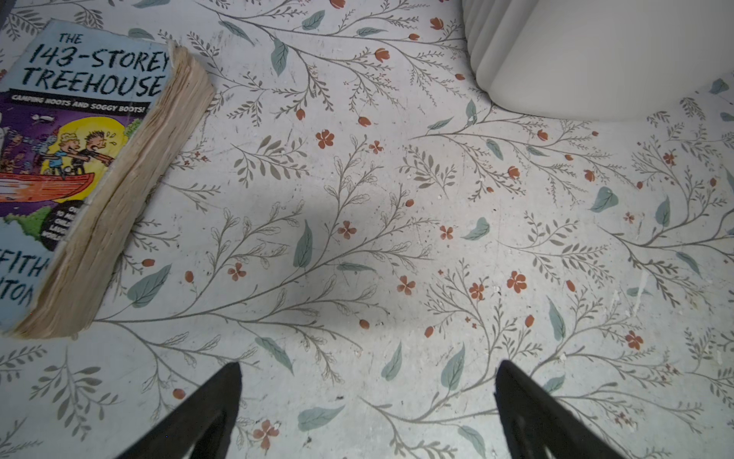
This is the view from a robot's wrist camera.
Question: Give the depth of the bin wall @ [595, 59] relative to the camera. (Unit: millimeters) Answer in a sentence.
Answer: The depth of the bin wall @ [595, 59] is 180 millimeters.

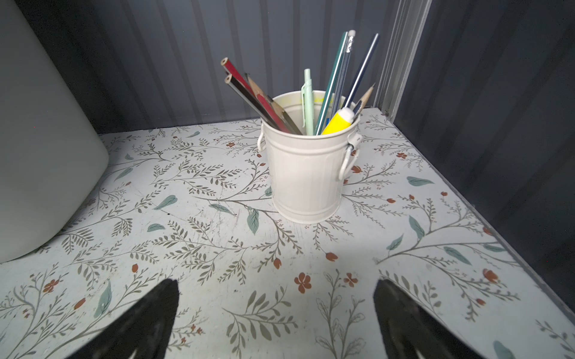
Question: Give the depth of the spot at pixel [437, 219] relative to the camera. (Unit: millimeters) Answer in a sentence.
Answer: The depth of the spot at pixel [437, 219] is 234 millimeters.

